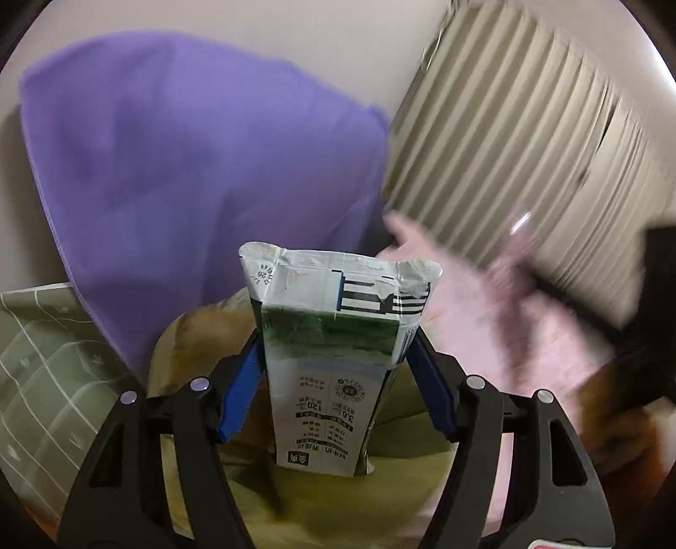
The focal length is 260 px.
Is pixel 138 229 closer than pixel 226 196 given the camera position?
Yes

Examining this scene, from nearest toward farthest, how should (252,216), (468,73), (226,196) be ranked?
1. (226,196)
2. (252,216)
3. (468,73)

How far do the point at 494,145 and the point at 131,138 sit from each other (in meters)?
2.049

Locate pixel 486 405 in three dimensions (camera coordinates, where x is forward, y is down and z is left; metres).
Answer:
(0.061, 0.038, -0.045)

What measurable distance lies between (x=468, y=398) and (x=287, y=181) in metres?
0.248

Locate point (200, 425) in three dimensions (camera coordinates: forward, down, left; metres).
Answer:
(0.056, 0.041, 0.037)

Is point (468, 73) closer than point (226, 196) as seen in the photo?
No

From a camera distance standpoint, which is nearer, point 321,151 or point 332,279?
point 332,279

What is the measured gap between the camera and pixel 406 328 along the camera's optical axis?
0.275ft

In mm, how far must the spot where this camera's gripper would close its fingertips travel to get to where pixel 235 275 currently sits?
122

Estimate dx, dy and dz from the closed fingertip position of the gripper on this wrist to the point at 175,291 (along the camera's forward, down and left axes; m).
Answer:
(0.029, -0.024, 0.113)

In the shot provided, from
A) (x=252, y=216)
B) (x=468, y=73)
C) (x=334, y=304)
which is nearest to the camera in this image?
(x=334, y=304)

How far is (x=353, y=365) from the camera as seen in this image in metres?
0.088

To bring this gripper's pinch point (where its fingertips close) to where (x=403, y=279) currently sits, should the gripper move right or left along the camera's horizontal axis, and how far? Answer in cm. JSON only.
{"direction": "right", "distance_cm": 2.4}

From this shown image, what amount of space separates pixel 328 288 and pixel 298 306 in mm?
12

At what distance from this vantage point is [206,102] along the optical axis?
145 mm

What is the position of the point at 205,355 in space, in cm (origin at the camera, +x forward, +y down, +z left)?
(13.5, 4.7, 7.6)

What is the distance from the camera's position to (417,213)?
78.47 inches

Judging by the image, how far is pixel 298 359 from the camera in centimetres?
9.0

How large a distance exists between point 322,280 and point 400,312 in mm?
29

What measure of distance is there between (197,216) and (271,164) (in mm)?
92

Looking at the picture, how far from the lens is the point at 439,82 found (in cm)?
139.4

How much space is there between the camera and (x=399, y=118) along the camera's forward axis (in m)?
1.688

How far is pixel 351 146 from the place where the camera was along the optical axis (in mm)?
427

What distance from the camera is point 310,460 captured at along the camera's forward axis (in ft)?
0.376

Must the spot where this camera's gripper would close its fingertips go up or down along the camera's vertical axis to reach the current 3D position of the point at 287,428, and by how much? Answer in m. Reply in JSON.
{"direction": "down", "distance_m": 0.038}

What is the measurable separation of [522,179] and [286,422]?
2079 mm
